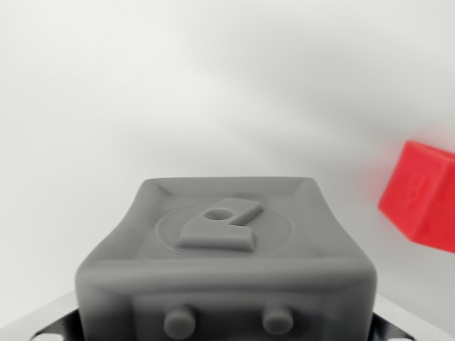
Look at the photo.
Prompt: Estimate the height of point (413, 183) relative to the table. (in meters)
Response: 0.029

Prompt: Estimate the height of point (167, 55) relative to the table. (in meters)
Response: 0.000

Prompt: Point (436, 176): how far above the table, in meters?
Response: 0.048

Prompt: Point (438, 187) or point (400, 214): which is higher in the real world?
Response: point (438, 187)

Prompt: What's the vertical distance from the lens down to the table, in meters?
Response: 0.252

